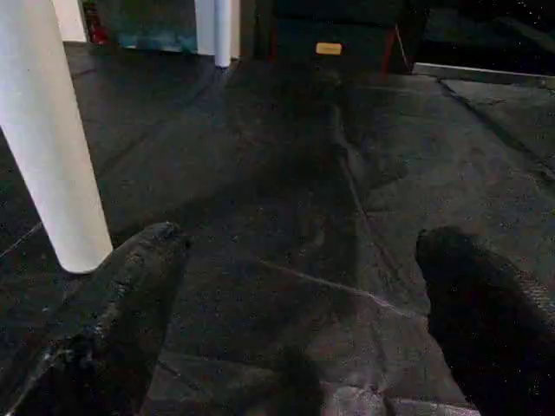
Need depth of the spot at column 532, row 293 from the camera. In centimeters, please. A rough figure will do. 6 centimeters
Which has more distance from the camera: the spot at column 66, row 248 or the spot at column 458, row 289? the spot at column 66, row 248
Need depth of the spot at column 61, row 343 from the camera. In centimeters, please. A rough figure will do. 5 centimeters
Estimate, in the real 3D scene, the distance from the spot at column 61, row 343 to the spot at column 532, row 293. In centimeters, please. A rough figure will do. 8 centimeters
